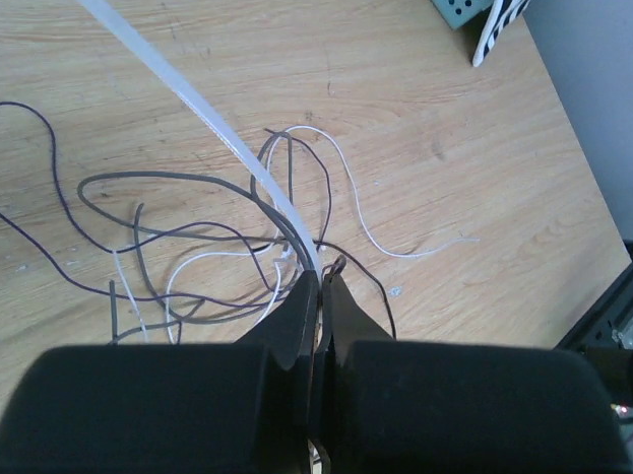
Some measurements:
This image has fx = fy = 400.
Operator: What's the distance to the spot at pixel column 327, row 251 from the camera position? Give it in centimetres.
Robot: It's about 35.5 centimetres away.
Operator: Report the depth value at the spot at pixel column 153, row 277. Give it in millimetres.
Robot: The depth is 282 millimetres.
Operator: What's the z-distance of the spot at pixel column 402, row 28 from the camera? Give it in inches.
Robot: It's about 18.2 inches away.
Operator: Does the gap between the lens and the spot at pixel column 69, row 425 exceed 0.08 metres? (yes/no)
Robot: no
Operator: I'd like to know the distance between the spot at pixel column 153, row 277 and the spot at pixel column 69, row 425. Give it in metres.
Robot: Just about 0.269 metres.
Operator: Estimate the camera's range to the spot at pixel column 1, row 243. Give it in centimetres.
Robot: 24.4 centimetres.
